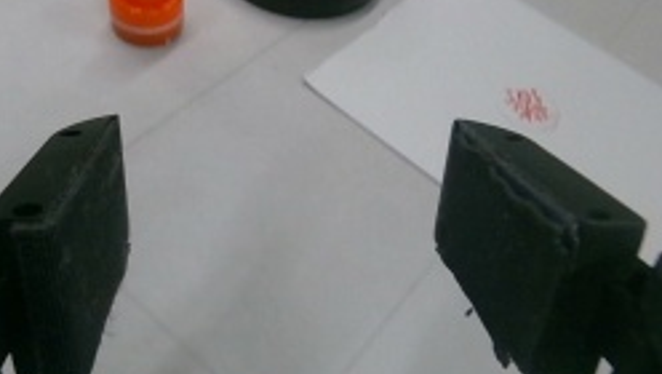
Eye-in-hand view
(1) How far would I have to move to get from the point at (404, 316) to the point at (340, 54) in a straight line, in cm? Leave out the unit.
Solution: 10.1
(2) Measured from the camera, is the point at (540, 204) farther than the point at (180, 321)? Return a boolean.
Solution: false
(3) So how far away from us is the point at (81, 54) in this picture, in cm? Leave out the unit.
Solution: 18.8
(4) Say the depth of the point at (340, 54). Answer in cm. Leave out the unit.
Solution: 21.6
